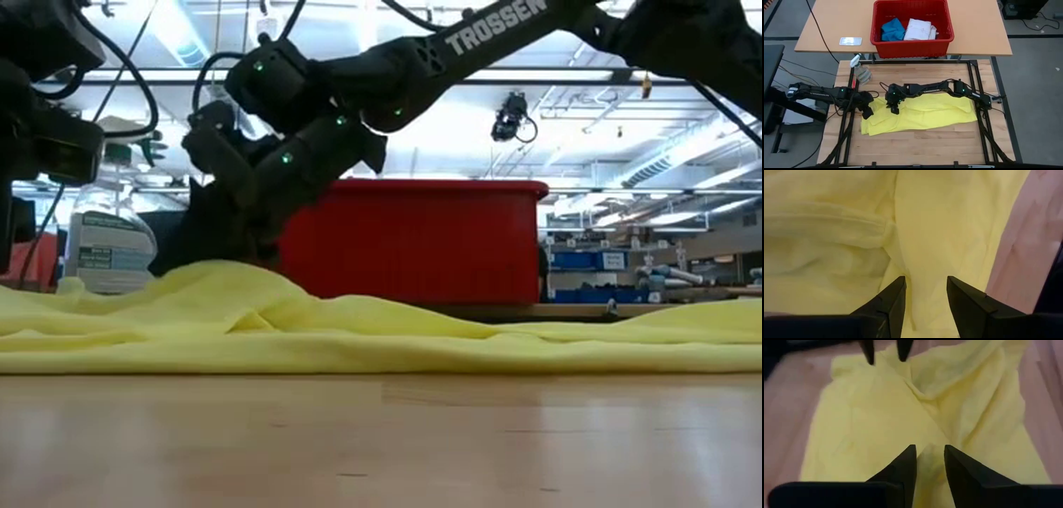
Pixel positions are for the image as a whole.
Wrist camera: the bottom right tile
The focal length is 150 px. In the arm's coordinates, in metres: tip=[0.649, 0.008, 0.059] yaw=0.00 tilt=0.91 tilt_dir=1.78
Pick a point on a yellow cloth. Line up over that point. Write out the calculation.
Yellow cloth: pixel (927, 448)
Where the gripper would land: (937, 467)
Offset right in the image ≈ -0.010 m
Offset up in the image ≈ 0.021 m
Image right, in the arm's axes = (cos(yaw), sin(yaw)) = (cos(0.00), sin(0.00)) = (1.000, 0.000)
Image up, in the arm's axes = (-sin(yaw), cos(yaw)) = (0.000, 1.000)
Move = offset right * image right + offset up * image up = -0.010 * (1.000, 0.000) + 0.021 * (0.000, 1.000) = (-0.010, 0.021) m
Target = tip + move = (0.649, 0.008) + (-0.010, 0.021) = (0.639, 0.029) m
Length of the move = sqrt((-0.010)^2 + 0.021^2) = 0.023 m
Lined up to begin with (within 0.02 m)? 0.023 >= 0.02, so no
